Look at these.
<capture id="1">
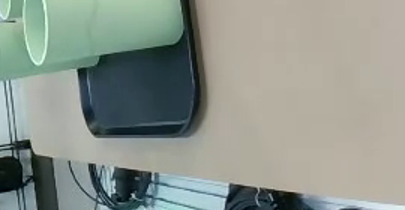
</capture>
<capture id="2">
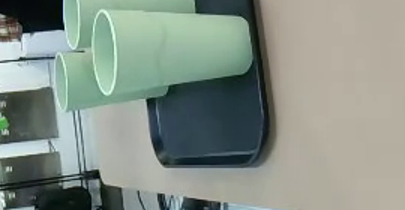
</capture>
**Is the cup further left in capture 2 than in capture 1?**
no

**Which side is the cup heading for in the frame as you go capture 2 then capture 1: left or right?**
left

